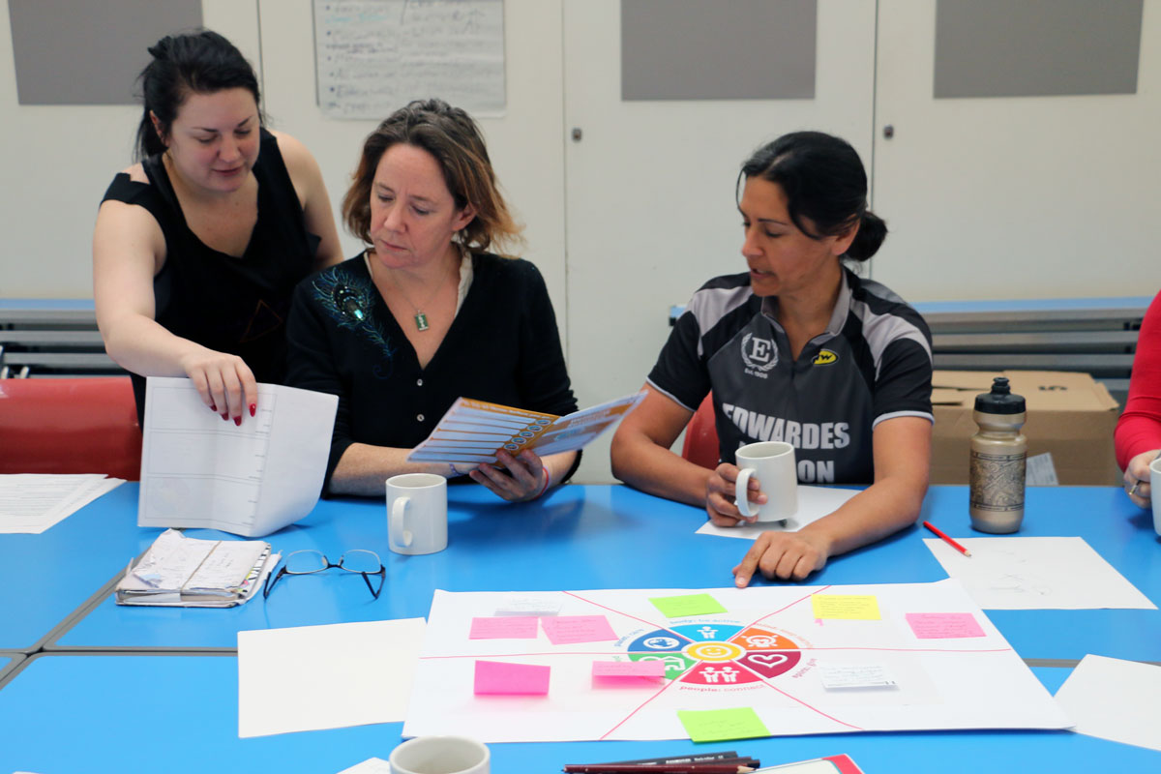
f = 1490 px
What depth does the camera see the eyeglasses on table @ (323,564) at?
6.1 feet, roughly.
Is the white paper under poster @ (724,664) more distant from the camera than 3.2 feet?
yes
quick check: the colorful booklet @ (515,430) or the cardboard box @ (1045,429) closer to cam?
the colorful booklet
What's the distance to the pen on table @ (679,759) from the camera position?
4.6 feet, roughly.
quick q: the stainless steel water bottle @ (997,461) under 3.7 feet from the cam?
no
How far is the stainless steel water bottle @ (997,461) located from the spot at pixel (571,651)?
Roughly 2.1 feet.
